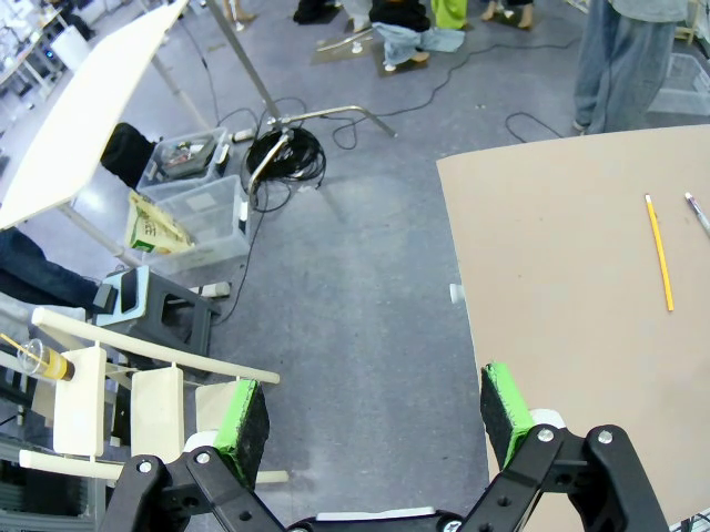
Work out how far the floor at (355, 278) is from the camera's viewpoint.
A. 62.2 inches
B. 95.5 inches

A

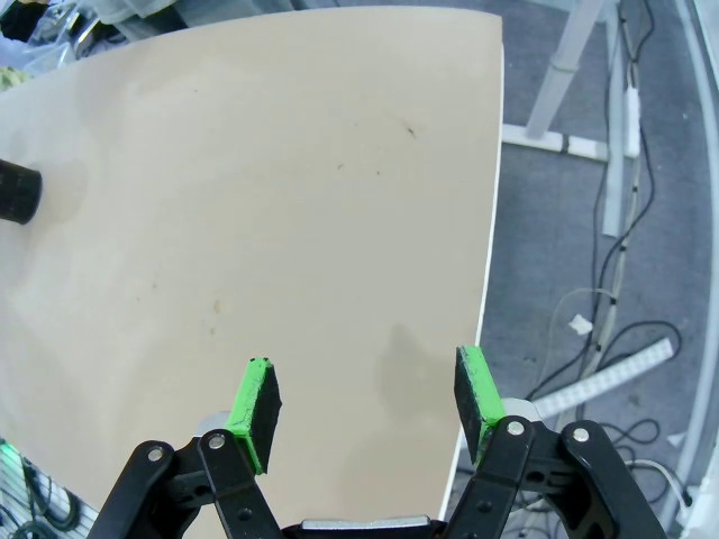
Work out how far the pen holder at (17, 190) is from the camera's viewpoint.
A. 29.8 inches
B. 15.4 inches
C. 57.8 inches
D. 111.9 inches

B

